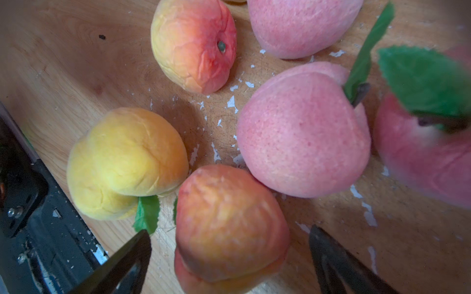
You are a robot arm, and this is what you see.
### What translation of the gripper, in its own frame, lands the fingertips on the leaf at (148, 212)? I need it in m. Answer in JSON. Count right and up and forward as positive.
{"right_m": -0.054, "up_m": 0.003, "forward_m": 0.014}

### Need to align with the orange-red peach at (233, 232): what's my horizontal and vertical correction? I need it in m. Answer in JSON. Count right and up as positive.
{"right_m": 0.001, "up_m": 0.018}

